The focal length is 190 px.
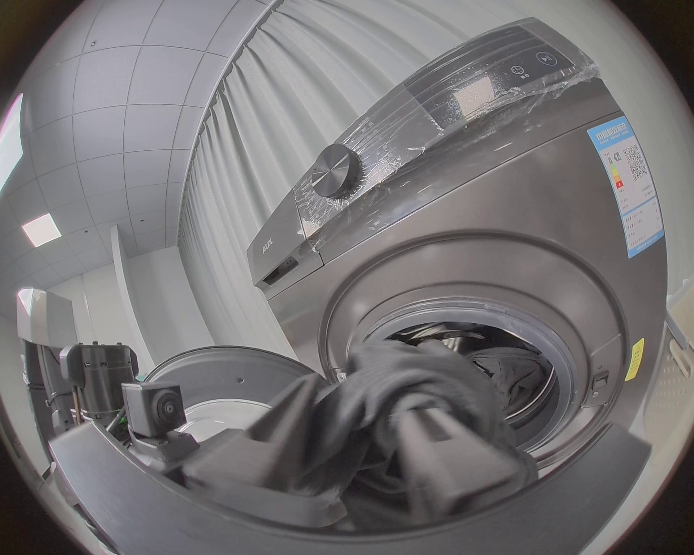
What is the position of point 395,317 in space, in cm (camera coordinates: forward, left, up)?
(21.5, -5.6, -4.7)

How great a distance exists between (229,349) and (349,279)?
22.9cm

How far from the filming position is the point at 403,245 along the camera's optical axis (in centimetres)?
18.0

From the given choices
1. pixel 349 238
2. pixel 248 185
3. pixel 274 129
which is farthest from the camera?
pixel 248 185

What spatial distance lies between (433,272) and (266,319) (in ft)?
4.854

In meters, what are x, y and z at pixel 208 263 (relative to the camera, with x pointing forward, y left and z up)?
(2.023, 1.749, 0.168)

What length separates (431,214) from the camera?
153 millimetres

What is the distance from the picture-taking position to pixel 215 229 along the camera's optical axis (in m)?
1.628

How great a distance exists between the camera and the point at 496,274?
0.142 m

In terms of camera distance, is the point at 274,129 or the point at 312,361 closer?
the point at 312,361

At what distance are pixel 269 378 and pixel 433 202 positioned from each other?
12.77 inches

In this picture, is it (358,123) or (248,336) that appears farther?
(248,336)

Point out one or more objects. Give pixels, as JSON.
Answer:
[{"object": "garment", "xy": [404, 384]}]

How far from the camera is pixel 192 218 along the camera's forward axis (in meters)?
2.139

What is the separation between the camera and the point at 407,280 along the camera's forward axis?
19.7 cm

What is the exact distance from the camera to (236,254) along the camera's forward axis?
4.728 ft

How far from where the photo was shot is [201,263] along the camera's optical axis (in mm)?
2249

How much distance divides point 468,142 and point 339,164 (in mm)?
120
